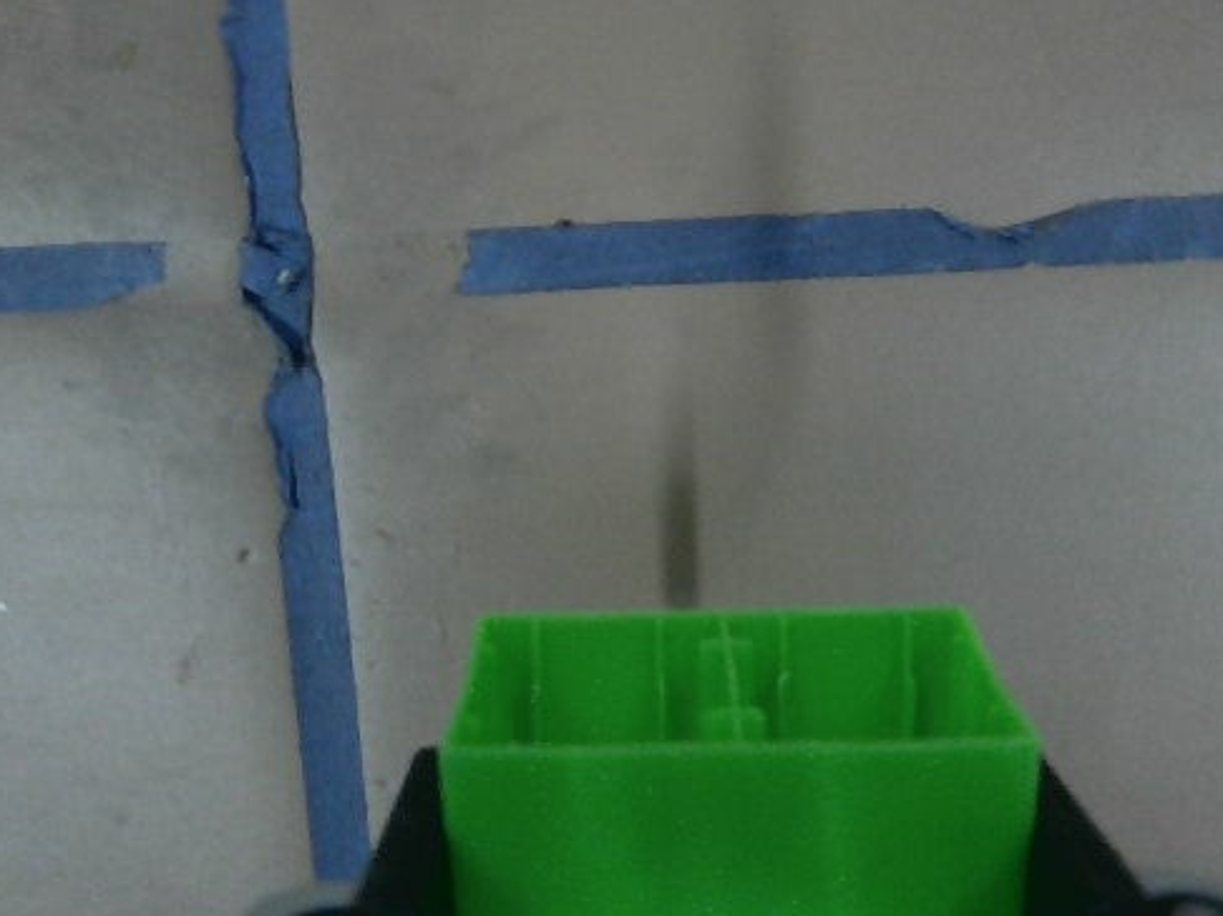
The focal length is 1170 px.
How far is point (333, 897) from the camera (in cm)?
20.1
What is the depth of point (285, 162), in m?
0.178
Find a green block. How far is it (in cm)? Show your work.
Pixel: (690, 793)
Edges: (444, 795), (1035, 795)
Apparent size = 1035 - 444 = 591 px
Physical size: about 6.2 cm
Distance from the camera = focal length * physical size / apparent size = 1170 * 6.2 / 591 = 12.3 cm
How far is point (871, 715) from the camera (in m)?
0.145
